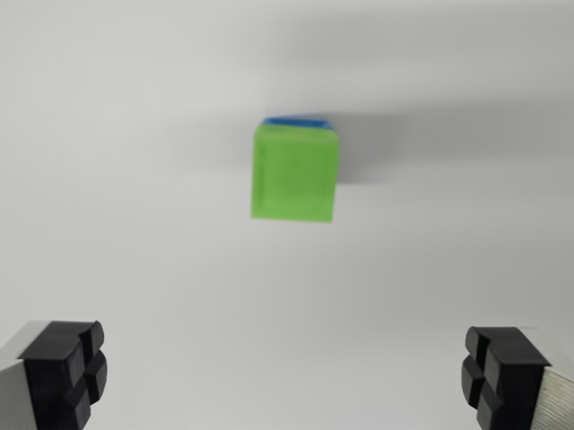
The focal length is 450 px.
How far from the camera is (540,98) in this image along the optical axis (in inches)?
14.81

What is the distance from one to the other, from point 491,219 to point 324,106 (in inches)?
7.07

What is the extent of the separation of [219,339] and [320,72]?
0.873 ft

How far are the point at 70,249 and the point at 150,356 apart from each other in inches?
5.05

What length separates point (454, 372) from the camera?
45.2 centimetres

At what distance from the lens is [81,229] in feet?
1.348

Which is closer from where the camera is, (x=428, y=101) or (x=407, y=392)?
(x=428, y=101)

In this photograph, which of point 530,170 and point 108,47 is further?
point 530,170

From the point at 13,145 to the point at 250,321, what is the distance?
259 mm

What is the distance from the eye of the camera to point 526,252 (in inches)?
16.37

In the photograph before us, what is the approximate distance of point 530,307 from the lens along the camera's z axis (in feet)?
1.417

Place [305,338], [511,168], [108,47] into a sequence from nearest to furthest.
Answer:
[108,47]
[511,168]
[305,338]

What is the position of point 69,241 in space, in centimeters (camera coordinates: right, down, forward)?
(-20.3, 2.3, 41.4)

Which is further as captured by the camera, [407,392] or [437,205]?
[407,392]

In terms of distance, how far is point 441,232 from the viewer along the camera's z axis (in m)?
0.410

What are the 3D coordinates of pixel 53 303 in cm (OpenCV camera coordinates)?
(-22.7, 8.2, 43.2)

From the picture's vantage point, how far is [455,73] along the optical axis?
371mm

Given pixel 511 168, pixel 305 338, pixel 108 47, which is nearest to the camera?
pixel 108 47

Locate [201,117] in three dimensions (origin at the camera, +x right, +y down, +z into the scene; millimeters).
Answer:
(-78, -83, 381)

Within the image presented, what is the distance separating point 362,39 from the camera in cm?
36.3

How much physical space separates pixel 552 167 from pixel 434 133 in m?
0.108

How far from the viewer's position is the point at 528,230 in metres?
0.410

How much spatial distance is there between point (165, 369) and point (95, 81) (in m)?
0.277
